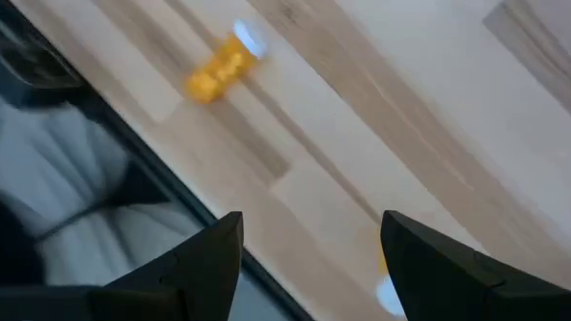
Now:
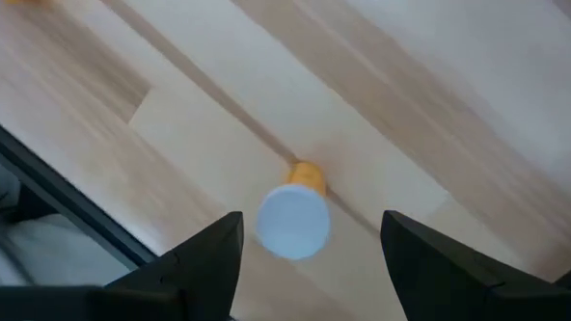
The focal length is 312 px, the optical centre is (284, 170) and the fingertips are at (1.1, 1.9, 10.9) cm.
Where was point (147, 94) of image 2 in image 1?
[286, 171]
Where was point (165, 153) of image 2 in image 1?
[294, 212]
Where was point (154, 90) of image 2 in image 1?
[292, 168]
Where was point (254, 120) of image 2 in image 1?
[362, 197]
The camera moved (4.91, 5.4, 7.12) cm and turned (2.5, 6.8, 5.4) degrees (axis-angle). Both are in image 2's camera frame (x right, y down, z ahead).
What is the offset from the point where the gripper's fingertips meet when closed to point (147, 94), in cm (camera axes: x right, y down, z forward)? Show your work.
Match in image 1: (286, 171)
Lens distortion: small
Without the rotation = (286, 171) rotated by (-2.5, -6.8, -5.4) degrees = (250, 186)
Parallax in x = 250 - 147 = 103 px
Pixels from centre = 250 - 284 = -34 px
Depth = (focal length · move right - pixels from centre · move ahead) / parallax = (312 · 4.91 - (-34) · 7.12) / 103 = (1531.92 - (-242.08)) / 103 = 1774 / 103 = 17.2 cm
Right of the camera = (x - centre x) · depth / focal length = (147 - 284) · 17.2 / 312 = -7.6 cm
Down from the camera = (y - centre y) · depth / focal length = (94 - 170) · 17.2 / 312 = -4.2 cm
Offset = (right, down, depth) - fingertips = (-7.6, -4.2, 17.2) - (1.1, 1.9, 10.9) = (-8.7, -6.1, 6.3) cm
Would the fingertips close on that exact spot? no
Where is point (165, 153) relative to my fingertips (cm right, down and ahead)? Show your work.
Match in image 1: (294, 212)
Lens distortion: small
Without the rotation = (294, 212) rotated by (-2.5, -6.8, -5.4) degrees = (261, 227)
Parallax in x = 261 - 165 = 96 px
Pixels from centre = 261 - 284 = -23 px
Depth = (focal length · move right - pixels from centre · move ahead) / parallax = (312 · 4.91 - (-23) · 7.12) / 96 = (1531.92 - (-163.76)) / 96 = 1695.68 / 96 = 17.7 cm
Right of the camera = (x - centre x) · depth / focal length = (165 - 284) · 17.7 / 312 = -6.8 cm
Down from the camera = (y - centre y) · depth / focal length = (153 - 170) · 17.7 / 312 = -1.0 cm
Offset = (right, down, depth) - fingertips = (-6.8, -1.0, 17.7) - (1.1, 1.9, 10.9) = (-7.9, -2.9, 6.8) cm
Would the fingertips close on that exact spot? no
